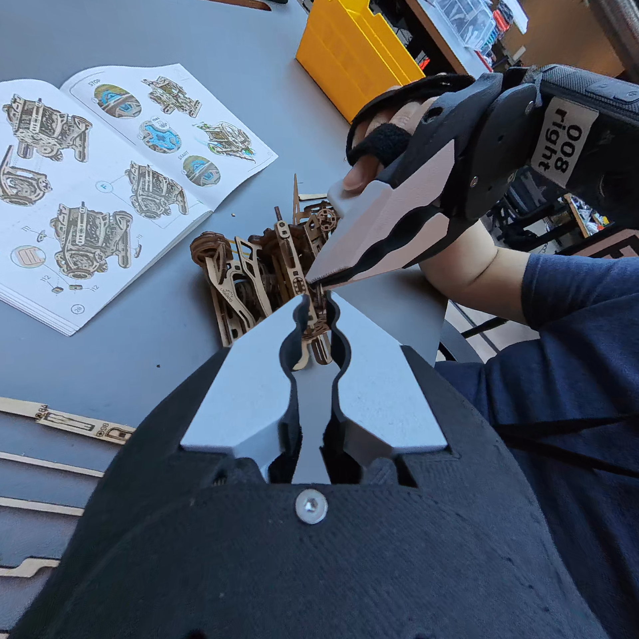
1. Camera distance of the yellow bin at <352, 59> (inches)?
Looks like 17.2 inches.
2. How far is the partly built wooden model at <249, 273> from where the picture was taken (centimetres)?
Estimated at 18.9 centimetres.
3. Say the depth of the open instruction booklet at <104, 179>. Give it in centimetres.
Estimated at 19.8 centimetres.
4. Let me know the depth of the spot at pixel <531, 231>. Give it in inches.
About 137.9 inches.
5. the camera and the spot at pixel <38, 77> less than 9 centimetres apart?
No.
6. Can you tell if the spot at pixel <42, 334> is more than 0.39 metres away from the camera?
No.
